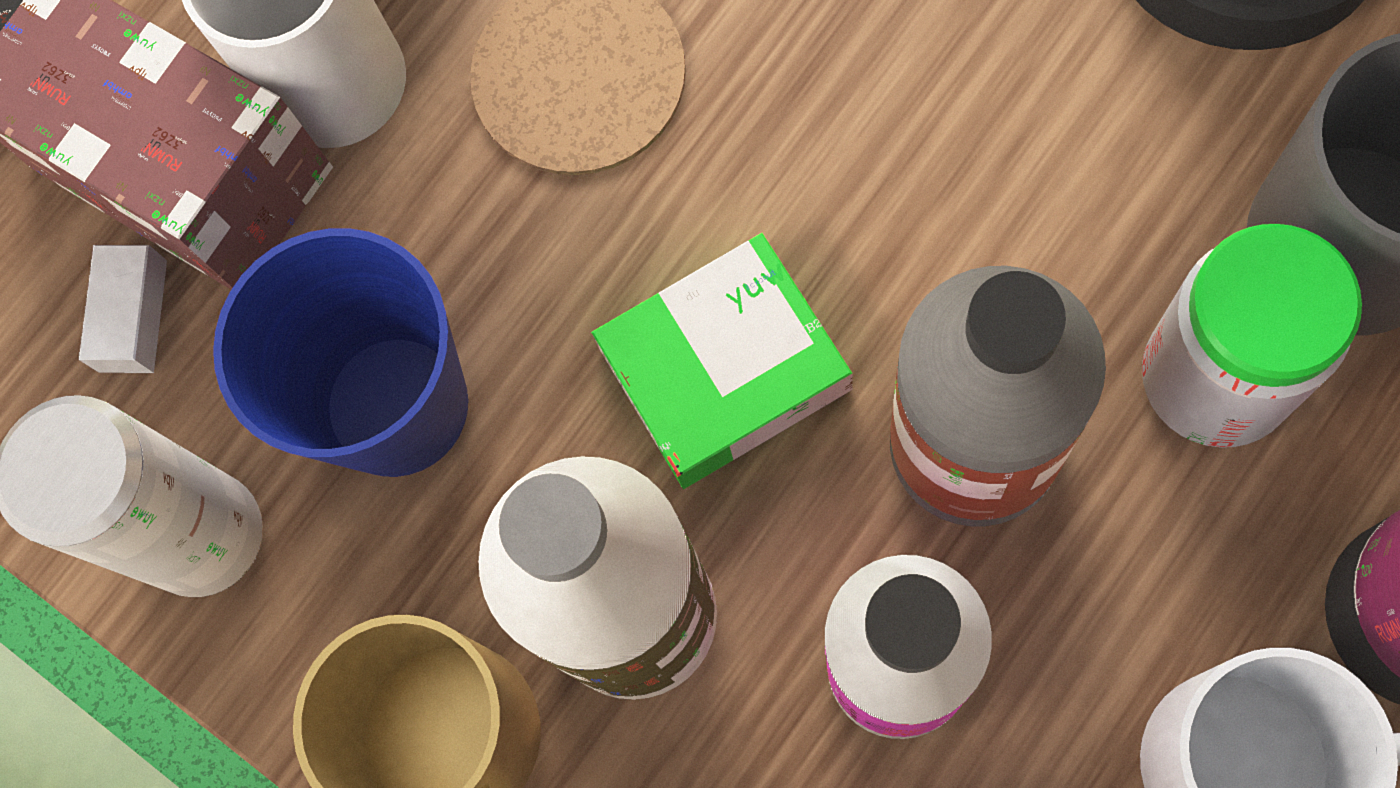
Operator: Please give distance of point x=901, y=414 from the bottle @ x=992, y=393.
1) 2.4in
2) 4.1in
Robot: 1) 2.4in
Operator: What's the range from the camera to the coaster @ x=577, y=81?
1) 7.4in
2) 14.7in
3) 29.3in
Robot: 3) 29.3in
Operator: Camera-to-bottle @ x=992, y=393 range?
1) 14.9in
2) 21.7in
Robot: 2) 21.7in
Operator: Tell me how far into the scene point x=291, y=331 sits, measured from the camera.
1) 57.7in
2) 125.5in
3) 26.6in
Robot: 3) 26.6in
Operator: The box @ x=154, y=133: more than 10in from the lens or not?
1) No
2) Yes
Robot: 2) Yes
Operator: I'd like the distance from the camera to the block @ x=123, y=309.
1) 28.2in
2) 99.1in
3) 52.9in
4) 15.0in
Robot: 1) 28.2in
